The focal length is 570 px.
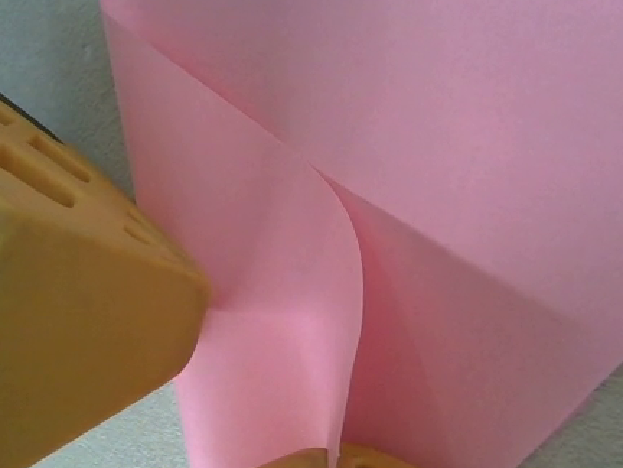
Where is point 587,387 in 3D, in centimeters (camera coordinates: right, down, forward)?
(3.6, 2.0, 7.2)

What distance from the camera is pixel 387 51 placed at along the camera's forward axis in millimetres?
80

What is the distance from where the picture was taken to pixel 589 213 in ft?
0.23

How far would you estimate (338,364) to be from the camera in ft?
0.29

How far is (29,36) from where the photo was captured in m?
0.11

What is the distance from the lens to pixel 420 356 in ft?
0.27

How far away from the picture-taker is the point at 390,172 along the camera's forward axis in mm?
81

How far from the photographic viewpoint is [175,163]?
99 millimetres

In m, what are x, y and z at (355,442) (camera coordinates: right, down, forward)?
(0.007, 0.034, 0.090)

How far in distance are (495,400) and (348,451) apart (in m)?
0.02

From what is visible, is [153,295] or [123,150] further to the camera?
[123,150]

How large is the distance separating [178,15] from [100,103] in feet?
0.08

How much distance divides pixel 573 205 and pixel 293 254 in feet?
0.14

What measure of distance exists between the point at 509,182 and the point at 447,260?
1.3 cm

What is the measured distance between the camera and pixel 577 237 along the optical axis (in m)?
0.07

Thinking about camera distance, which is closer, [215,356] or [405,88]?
[405,88]

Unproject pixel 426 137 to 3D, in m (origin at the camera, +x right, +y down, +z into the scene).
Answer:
(0.016, -0.013, 0.078)

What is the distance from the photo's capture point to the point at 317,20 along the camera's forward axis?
0.08m

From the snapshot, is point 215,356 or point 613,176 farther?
point 215,356

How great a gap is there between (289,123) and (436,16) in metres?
0.03
